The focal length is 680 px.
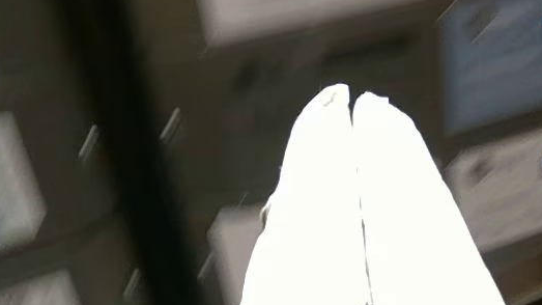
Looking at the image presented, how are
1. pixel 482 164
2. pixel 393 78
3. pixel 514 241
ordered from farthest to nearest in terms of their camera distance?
pixel 514 241, pixel 482 164, pixel 393 78

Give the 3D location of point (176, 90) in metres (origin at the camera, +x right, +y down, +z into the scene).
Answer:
(-0.070, -0.046, 0.509)

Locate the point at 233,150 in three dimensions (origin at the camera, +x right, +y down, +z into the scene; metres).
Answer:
(-0.028, -0.001, 0.528)

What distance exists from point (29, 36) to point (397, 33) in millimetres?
266

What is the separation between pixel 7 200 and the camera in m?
0.494

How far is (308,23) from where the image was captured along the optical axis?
498mm

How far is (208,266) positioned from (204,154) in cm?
11.1

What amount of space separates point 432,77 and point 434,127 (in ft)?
0.147

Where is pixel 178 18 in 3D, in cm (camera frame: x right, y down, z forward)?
(-6.4, -9.4, 48.0)

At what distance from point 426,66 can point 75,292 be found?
0.331 metres

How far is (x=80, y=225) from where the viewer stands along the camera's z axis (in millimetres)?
528

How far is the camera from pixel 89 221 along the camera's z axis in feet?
1.750

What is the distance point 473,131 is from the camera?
57.5 centimetres

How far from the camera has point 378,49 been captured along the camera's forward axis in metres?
0.520

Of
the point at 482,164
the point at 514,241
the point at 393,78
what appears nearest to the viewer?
the point at 393,78

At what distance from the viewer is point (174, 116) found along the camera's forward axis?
52.2cm

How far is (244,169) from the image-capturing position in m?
0.537

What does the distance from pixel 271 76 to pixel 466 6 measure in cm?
16.3

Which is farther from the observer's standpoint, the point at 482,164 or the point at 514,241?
the point at 514,241

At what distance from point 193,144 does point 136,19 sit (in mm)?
103

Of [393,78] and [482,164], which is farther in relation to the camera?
[482,164]

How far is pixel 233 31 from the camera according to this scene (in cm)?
48.8
